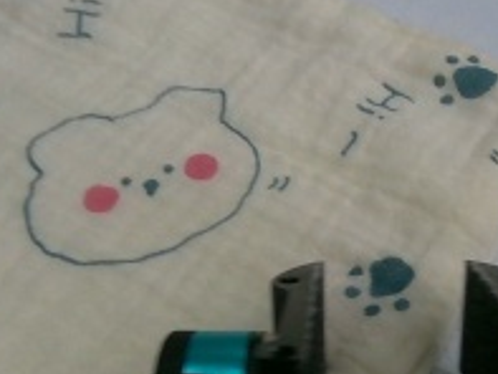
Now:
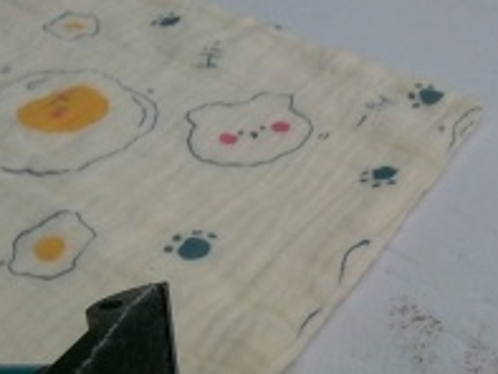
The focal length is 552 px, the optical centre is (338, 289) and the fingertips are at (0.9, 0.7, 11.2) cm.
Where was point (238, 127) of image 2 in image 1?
[123, 171]
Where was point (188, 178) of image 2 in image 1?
[20, 302]
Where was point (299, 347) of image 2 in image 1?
out of view
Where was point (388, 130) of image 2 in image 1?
[398, 163]
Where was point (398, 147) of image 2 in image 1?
[417, 204]
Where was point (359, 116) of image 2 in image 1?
[345, 133]
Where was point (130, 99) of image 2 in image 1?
out of view
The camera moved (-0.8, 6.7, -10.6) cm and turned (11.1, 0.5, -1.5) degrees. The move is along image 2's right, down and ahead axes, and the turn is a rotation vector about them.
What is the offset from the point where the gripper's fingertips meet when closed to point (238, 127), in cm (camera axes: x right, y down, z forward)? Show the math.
Match in image 1: (123, 171)
Lens distortion: small
Without the rotation = (123, 171) rotated by (-11.1, -0.5, 1.5) degrees = (124, 274)
Parallax in y = 274 - 127 = 147 px
Pixels from centre = 274 - 289 = -15 px
Depth = (focal length × move down - pixels from centre × move ahead) / parallax = (552 × 6.7 - (-15) × (-10.6)) / 147 = (3698.4 - 159) / 147 = 3539.4 / 147 = 24.1 cm
Right of the camera = (x - centre x) × depth / focal length = (238 - 338) × 24.1 / 552 = -4.4 cm
Down from the camera = (y - centre y) × depth / focal length = (127 - 289) × 24.1 / 552 = -7.1 cm
From the fingertips = (right, down, depth) - fingertips = (-4.4, -7.1, 24.1) - (0.9, 0.7, 11.2) = (-5.3, -7.8, 12.9) cm
Between the fingers? no
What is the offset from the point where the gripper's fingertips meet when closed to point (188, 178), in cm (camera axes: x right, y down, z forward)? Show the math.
Match in image 1: (20, 302)
Lens distortion: small
Without the rotation = (20, 302) rotated by (-11.1, -0.5, 1.5) degrees = (5, 402)
Parallax in y = 402 - 178 = 224 px
Pixels from centre = 402 - 289 = 113 px
Depth = (focal length × move down - pixels from centre × move ahead) / parallax = (552 × 6.7 - 113 × (-10.6)) / 224 = (3698.4 - (-1197.8)) / 224 = 4896.2 / 224 = 21.9 cm
Right of the camera = (x - centre x) × depth / focal length = (188 - 338) × 21.9 / 552 = -6.0 cm
Down from the camera = (y - centre y) × depth / focal length = (178 - 289) × 21.9 / 552 = -4.4 cm
From the fingertips = (right, down, depth) - fingertips = (-6.0, -4.4, 21.9) - (0.9, 0.7, 11.2) = (-6.9, -5.1, 10.7) cm
Between the fingers? no
